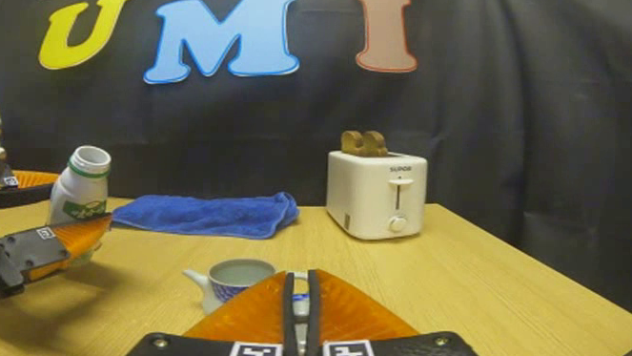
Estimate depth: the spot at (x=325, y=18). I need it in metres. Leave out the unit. 0.628
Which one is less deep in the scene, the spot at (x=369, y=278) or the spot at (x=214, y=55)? spot at (x=369, y=278)
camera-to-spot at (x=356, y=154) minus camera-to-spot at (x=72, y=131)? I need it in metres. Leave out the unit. -0.104
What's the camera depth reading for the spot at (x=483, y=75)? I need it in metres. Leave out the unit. 0.607
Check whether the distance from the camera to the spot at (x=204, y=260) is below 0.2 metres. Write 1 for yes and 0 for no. 0
